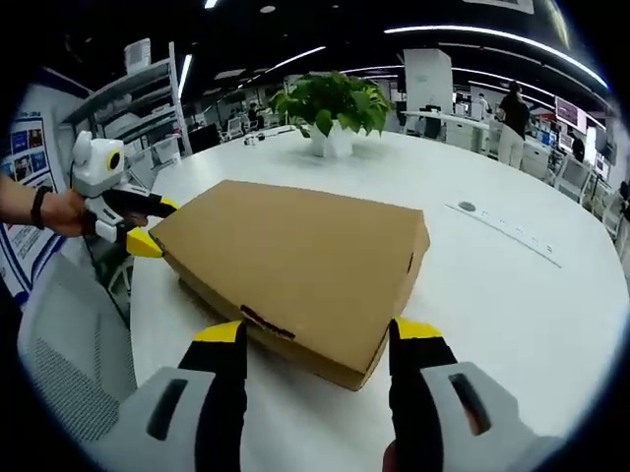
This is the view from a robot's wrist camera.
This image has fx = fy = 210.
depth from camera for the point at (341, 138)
Roughly 0.606 meters.
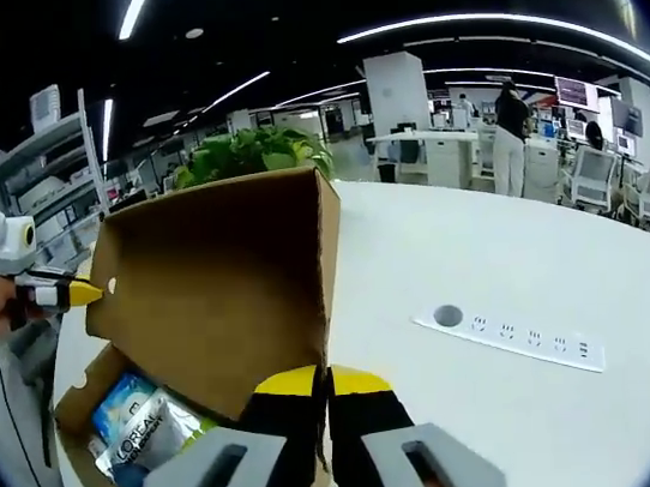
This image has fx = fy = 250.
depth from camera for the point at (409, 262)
Roughly 0.430 meters.
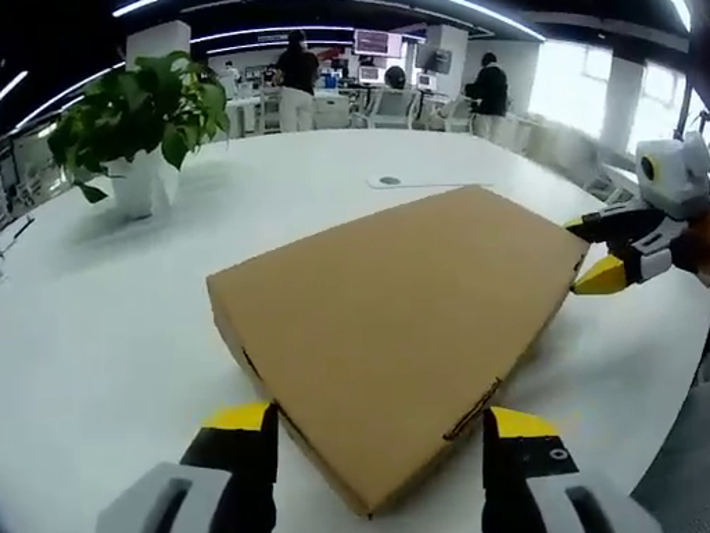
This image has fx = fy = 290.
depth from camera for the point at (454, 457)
Roughly 0.161 meters.
